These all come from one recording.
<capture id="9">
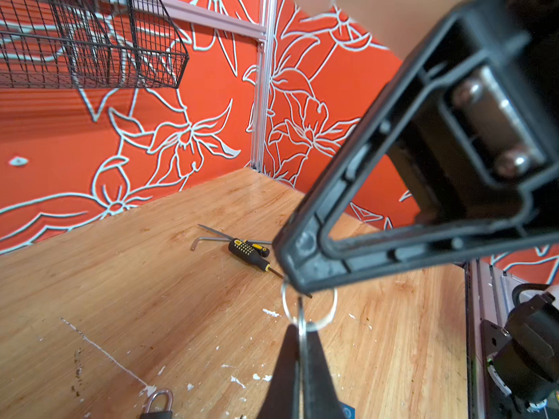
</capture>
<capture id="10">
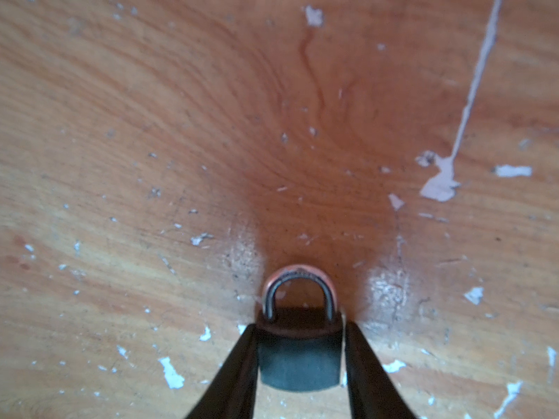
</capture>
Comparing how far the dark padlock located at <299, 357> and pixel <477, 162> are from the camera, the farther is the dark padlock located at <299, 357>.
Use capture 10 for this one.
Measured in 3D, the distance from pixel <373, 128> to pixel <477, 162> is 33 mm.
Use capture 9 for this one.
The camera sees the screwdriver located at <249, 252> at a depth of 473 mm.
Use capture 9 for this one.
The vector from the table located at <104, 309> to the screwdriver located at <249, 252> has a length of 231 mm.
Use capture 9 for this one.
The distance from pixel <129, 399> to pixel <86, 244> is 301 mm.
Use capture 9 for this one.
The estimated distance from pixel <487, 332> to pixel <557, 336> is 159 mm.
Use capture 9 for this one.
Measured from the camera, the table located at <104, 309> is 380 mm away.
